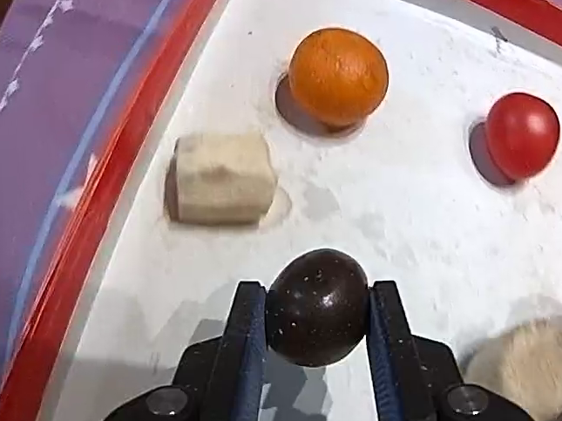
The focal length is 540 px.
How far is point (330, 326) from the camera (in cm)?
11.2
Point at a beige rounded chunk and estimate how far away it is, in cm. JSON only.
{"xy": [533, 373], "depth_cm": 14.0}
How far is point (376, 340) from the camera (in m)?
0.104
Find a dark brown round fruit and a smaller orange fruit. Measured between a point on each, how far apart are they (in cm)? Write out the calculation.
Dark brown round fruit: pixel (320, 308), depth: about 11.2 cm
Smaller orange fruit: pixel (337, 76), depth: about 18.0 cm
Offset in the image plane: about 6.0 cm
Depth offset = 18.0 - 11.2 = 6.8 cm
Straight-line distance = sqrt(offset in the image plane^2 + depth offset^2) = sqrt(6.0^2 + 6.8^2) = 9.1 cm
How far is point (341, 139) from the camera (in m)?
0.200
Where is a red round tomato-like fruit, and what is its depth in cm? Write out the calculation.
Pixel: (524, 137)
Opposite edges: (522, 92), (522, 179)
Size in pixels = 179 - 92 = 87 px
Physical size: about 3.3 cm
Depth = focal length * physical size / size in pixels = 540 * 3.3 / 87 = 20.5 cm
